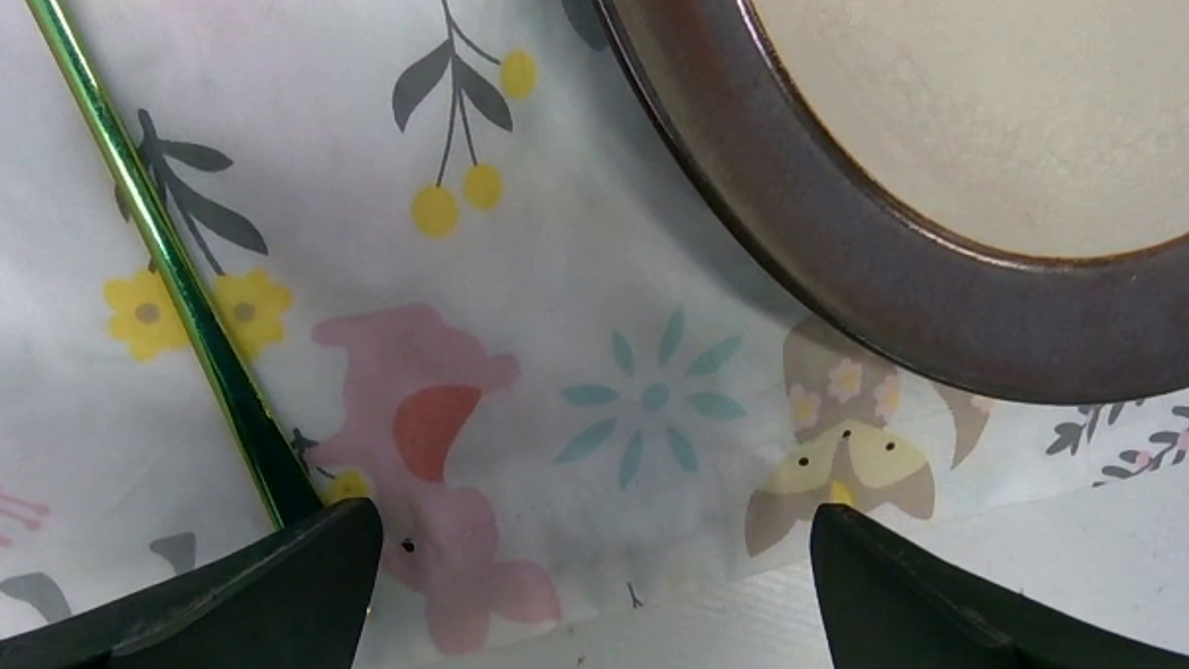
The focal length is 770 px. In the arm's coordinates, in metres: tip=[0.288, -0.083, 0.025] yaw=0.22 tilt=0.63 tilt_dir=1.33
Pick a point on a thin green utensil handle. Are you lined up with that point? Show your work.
Thin green utensil handle: pixel (178, 281)
Where the gripper would land if it went straight down: (580, 495)
Gap right in the picture ≈ -0.067 m
Gap up in the picture ≈ 0.047 m
Picture right, in the arm's axes = (cos(yaw), sin(yaw)) = (cos(0.22), sin(0.22)) = (0.976, 0.218)
Picture up, in the arm's axes = (-sin(yaw), cos(yaw)) = (-0.218, 0.976)
Move = gap right × picture right + gap up × picture up = -0.067 × (0.976, 0.218) + 0.047 × (-0.218, 0.976) = (-0.076, 0.031) m
New position = tip + move = (0.288, -0.083) + (-0.076, 0.031) = (0.212, -0.052) m
Distance to move = √((-0.076)² + 0.031²) = 0.082 m
Lined up (within 0.02 m)? 0.082 ≥ 0.02, so no
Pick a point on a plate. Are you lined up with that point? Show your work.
Plate: pixel (947, 162)
Where the gripper would land if it went straight down: (580, 495)
Gap right in the picture ≈ 0.073 m
Gap up in the picture ≈ 0.067 m
Picture right, in the arm's axes = (cos(yaw), sin(yaw)) = (cos(0.22), sin(0.22)) = (0.976, 0.218)
Picture up, in the arm's axes = (-sin(yaw), cos(yaw)) = (-0.218, 0.976)
Move = gap right × picture right + gap up × picture up = 0.073 × (0.976, 0.218) + 0.067 × (-0.218, 0.976) = (0.057, 0.081) m
New position = tip + move = (0.288, -0.083) + (0.057, 0.081) = (0.345, -0.002) m
Distance to move = √(0.057² + 0.081²) = 0.099 m
Lined up (within 0.02 m)? 0.099 ≥ 0.02, so no
